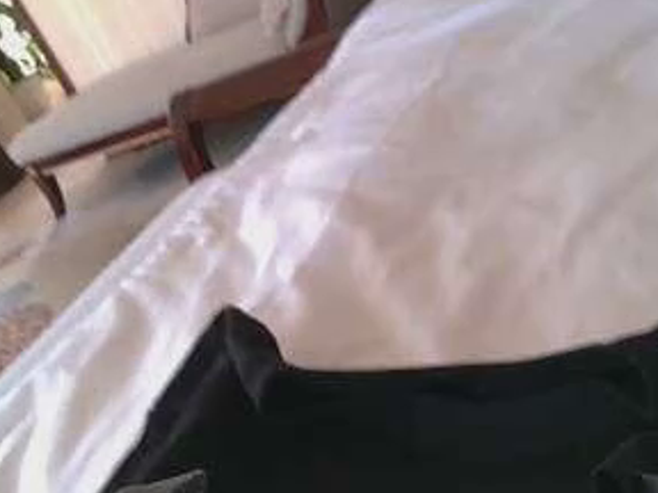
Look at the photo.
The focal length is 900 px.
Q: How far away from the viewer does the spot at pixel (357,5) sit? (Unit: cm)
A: Around 308.3 centimetres.
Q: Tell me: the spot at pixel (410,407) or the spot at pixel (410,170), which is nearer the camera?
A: The spot at pixel (410,407).
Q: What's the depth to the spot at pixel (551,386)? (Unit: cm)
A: Around 39.2 centimetres.
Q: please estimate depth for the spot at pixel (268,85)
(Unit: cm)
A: Around 169.2 centimetres.
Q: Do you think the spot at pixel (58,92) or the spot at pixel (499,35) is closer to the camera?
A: The spot at pixel (499,35).
